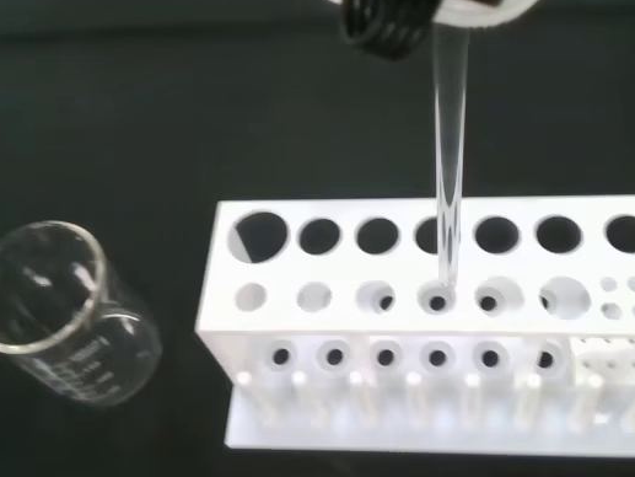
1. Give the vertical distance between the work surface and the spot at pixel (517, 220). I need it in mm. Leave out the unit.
89
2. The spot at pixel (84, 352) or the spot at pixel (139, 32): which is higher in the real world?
spot at pixel (84, 352)
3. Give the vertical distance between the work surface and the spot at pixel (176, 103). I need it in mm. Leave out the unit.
0
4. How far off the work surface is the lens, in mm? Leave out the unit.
410
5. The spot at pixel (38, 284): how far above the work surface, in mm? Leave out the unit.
58
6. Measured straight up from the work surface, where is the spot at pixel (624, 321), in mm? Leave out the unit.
90
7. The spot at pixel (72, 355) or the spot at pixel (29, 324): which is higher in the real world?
spot at pixel (72, 355)
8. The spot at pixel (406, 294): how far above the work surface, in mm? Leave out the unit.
90
